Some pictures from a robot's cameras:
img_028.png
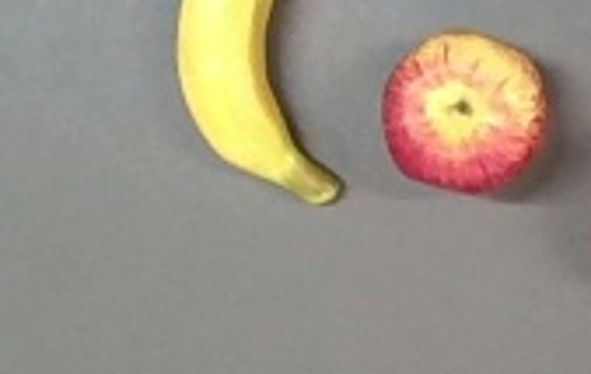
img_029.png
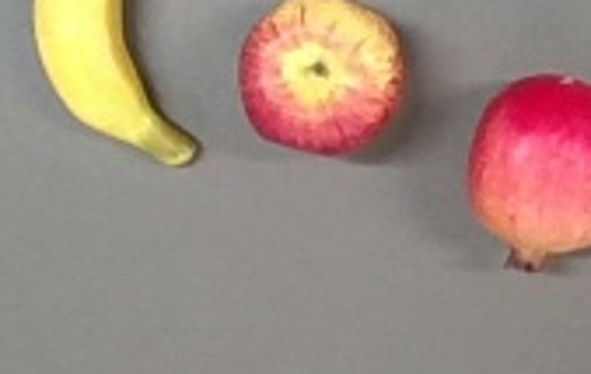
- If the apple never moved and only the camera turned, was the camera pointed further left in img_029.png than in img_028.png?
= no
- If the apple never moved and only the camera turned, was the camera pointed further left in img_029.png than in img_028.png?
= no
